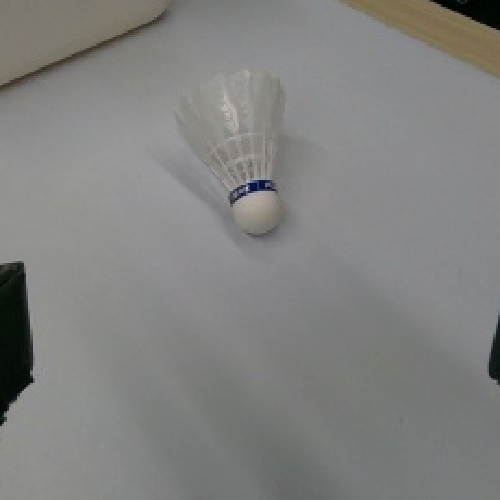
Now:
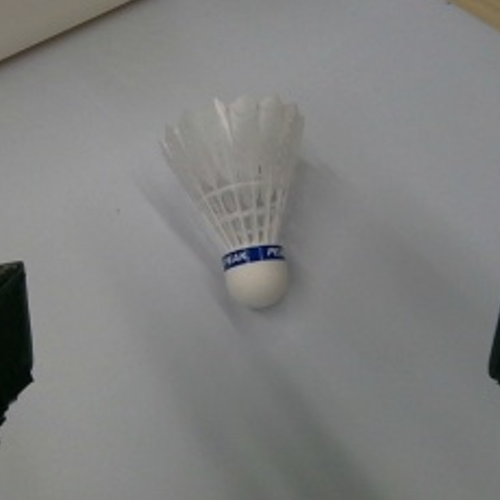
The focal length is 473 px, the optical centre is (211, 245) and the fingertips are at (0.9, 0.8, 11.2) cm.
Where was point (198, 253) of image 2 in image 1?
[207, 202]
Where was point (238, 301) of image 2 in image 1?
[242, 228]
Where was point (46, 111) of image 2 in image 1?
[74, 108]
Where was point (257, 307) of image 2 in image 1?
[258, 233]
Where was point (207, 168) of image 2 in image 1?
[215, 124]
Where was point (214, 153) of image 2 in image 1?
[220, 112]
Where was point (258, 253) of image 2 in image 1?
[257, 186]
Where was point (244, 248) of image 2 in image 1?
[246, 183]
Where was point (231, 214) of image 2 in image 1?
[235, 159]
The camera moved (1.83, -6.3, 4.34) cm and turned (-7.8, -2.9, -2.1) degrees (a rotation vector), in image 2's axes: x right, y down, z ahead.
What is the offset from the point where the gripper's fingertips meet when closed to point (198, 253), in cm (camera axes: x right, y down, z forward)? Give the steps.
Match in image 1: (207, 202)
Lens distortion: small
Without the rotation = (207, 202) rotated by (7.8, 2.9, 2.1) degrees = (234, 136)
Disparity in y = 136 - 253 = -117 px
Pixels from centre = 136 - 245 = -109 px
Depth = (focal length * move down - pixels from centre * move ahead) / disparity = (473 * (-6.3) - (-109) * 4.34) / (-117) = (-2979.9 - (-473.06)) / (-117) = -2506.84 / (-117) = 21.4 cm
Right of the camera = (x - centre x) * depth / focal length = (198 - 211) * 21.4 / 473 = -0.6 cm
Down from the camera = (y - centre y) * depth / focal length = (253 - 245) * 21.4 / 473 = 0.4 cm
Offset = (right, down, depth) - fingertips = (-0.6, 0.4, 21.4) - (0.9, 0.8, 11.2) = (-1.5, -0.4, 10.2) cm
Would the fingertips close on that exact spot? no
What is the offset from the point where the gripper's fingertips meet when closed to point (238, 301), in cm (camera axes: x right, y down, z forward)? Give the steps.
Match in image 1: (242, 228)
Lens distortion: small
Without the rotation = (242, 228) rotated by (7.8, 2.9, 2.1) degrees = (269, 164)
Disparity in y = 164 - 301 = -137 px
Pixels from centre = 164 - 245 = -81 px
Depth = (focal length * move down - pixels from centre * move ahead) / disparity = (473 * (-6.3) - (-81) * 4.34) / (-137) = (-2979.9 - (-351.54)) / (-137) = -2628.36 / (-137) = 19.2 cm
Right of the camera = (x - centre x) * depth / focal length = (238 - 211) * 19.2 / 473 = 1.1 cm
Down from the camera = (y - centre y) * depth / focal length = (301 - 245) * 19.2 / 473 = 2.3 cm
Offset = (right, down, depth) - fingertips = (1.1, 2.3, 19.2) - (0.9, 0.8, 11.2) = (0.2, 1.5, 8.0) cm
Would the fingertips close on that exact spot? no
